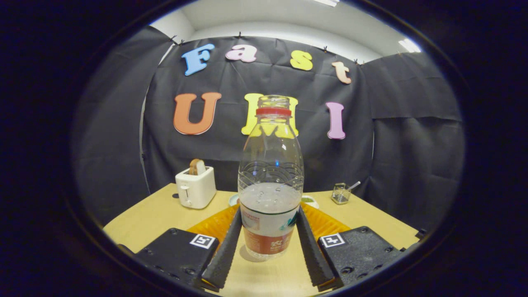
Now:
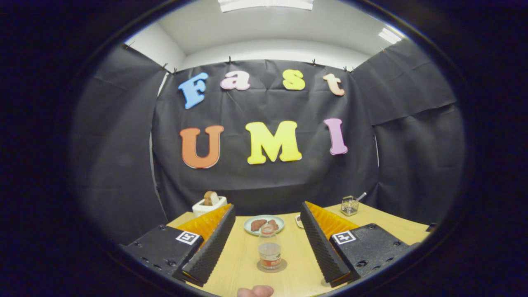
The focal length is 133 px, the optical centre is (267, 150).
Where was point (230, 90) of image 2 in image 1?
[235, 61]
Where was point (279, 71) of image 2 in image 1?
[288, 50]
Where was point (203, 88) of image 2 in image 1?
[207, 57]
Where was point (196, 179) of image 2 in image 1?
[184, 146]
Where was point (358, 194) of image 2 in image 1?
[350, 182]
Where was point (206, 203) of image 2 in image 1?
[191, 173]
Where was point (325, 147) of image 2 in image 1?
[323, 129]
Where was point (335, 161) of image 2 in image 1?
[331, 145]
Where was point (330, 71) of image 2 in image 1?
[340, 60]
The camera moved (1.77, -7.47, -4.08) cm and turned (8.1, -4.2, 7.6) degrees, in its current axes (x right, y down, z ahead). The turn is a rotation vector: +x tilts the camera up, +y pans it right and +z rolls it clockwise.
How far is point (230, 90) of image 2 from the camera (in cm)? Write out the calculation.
Same point in image 1: (235, 61)
Lens distortion: too large to triangulate
Depth by eye ≈ 85.8 cm
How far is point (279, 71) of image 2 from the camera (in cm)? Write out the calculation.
Same point in image 1: (288, 50)
Lens distortion: too large to triangulate
Depth by eye ≈ 91.6 cm
